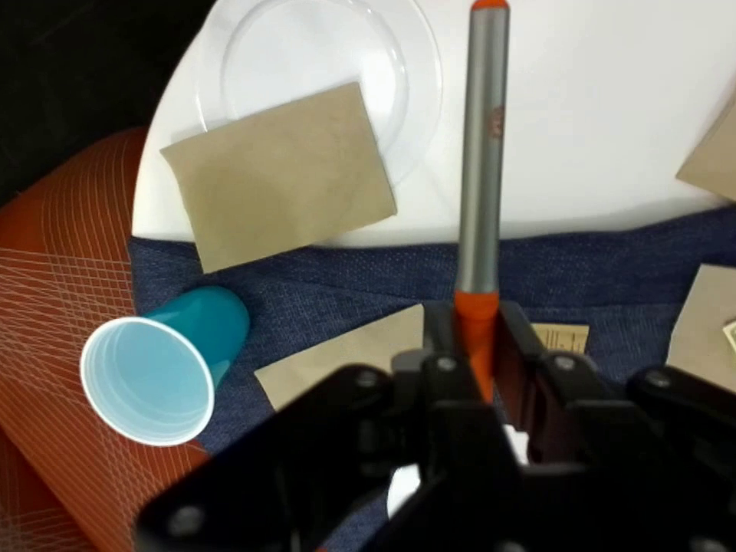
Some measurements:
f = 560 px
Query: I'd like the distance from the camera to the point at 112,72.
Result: 116.8 cm
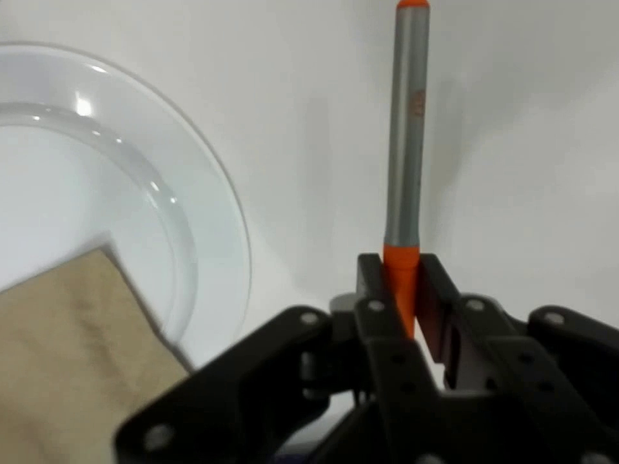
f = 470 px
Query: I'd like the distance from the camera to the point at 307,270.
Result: 20.2 cm
